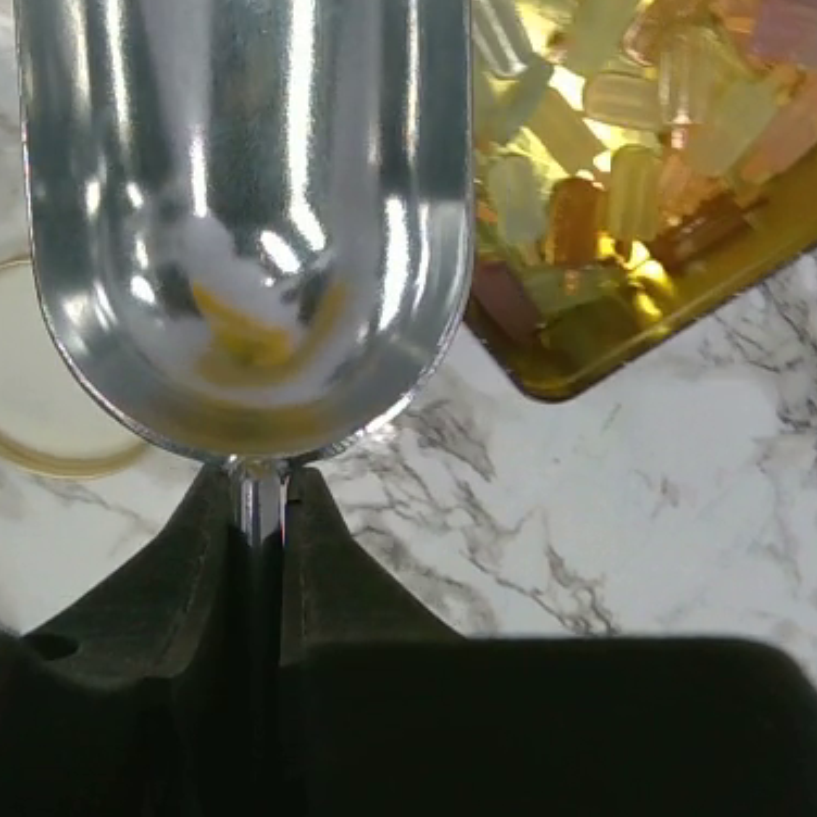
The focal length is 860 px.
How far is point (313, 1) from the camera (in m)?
0.11
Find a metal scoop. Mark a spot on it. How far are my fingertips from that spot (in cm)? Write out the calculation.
Where the fingertips would meet: at (268, 482), depth ≈ 14.9 cm
Metal scoop: at (242, 11), depth ≈ 11.1 cm
Forward = object depth − fingertip depth = 11.1 − 14.9 = -3.8 cm
Right of the fingertips ≈ -0.2 cm
Down from the fingertips ≈ -6.6 cm
Straight-line distance = √(forward² + right² + down²) = √((-3.8)² + (-0.2)² + (-6.6)²) = 7.6 cm
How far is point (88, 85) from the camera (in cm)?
11.3
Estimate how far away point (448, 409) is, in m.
0.31
